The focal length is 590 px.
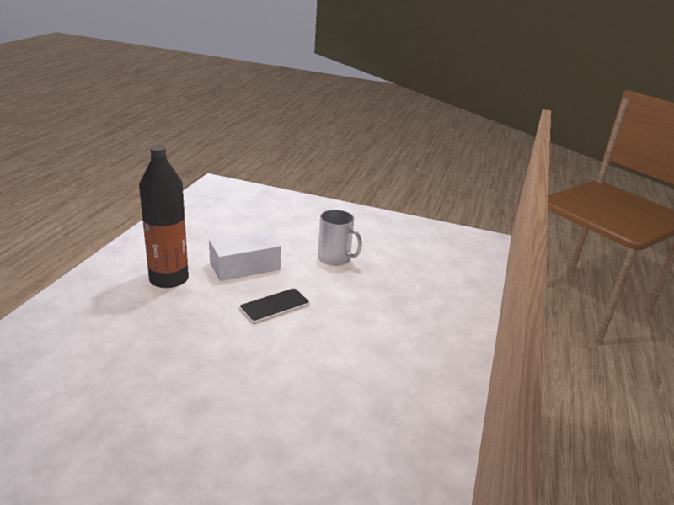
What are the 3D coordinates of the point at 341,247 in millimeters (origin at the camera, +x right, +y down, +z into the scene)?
(11, -13, 1420)

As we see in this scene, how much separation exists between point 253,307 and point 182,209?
0.838ft

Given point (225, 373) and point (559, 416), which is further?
point (559, 416)

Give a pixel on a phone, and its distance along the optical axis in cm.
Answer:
(274, 305), 126.8 cm

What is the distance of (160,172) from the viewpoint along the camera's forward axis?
1.193 metres

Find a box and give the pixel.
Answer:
[244,255]

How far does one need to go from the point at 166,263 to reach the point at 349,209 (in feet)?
2.016

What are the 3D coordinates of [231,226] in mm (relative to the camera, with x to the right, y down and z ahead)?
(-282, -69, 1578)

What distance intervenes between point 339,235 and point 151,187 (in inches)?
17.42

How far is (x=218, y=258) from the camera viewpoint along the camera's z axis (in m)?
1.322

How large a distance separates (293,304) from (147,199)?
375 millimetres

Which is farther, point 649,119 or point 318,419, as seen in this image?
point 649,119

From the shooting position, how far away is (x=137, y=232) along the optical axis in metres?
1.515

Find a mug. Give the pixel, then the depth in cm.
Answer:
(337, 237), 140.4 cm

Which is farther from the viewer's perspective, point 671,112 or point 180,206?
point 671,112

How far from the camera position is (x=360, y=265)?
1.454 metres

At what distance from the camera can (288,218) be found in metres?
1.644

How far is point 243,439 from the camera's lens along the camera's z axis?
95.8 centimetres

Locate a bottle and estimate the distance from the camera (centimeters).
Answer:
(163, 221), 122.9 centimeters

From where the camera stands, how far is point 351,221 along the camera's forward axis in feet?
4.618

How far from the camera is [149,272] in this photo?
1308mm
